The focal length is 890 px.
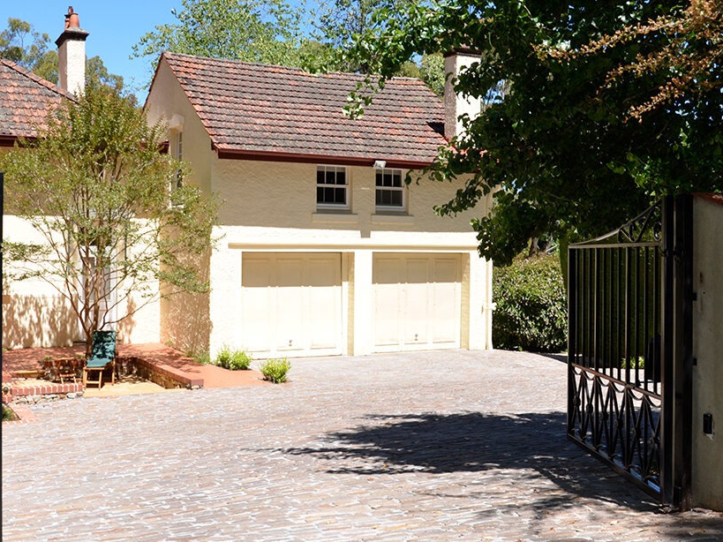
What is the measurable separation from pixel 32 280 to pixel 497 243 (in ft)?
44.1

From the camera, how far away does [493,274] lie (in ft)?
76.2

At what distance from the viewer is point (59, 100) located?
69.0 ft

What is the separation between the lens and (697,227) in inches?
284

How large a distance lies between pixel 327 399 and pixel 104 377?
216 inches

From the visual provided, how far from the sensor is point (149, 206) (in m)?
16.9

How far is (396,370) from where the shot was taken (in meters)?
18.6

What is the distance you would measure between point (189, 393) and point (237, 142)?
243 inches

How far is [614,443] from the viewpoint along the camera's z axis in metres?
8.87

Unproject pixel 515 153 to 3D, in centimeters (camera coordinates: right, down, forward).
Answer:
(150, -114, 863)

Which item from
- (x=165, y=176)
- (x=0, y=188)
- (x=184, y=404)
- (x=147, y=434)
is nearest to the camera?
(x=0, y=188)

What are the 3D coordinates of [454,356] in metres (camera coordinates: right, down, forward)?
(2.19, 2.01, 21.05)

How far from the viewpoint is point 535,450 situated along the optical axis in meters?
9.99

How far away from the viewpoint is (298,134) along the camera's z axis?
20455mm

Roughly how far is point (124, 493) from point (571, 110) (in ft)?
17.7

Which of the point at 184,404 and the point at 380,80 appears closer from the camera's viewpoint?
the point at 380,80

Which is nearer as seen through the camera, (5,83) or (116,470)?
(116,470)

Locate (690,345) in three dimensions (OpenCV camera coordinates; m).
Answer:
(2.67, 0.61, 7.18)

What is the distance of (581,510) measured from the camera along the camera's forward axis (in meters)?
7.39

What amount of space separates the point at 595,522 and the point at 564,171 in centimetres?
343

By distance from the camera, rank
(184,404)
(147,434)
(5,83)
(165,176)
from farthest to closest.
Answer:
(5,83) → (165,176) → (184,404) → (147,434)

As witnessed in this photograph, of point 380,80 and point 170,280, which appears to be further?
point 170,280

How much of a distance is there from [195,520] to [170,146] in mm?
16072
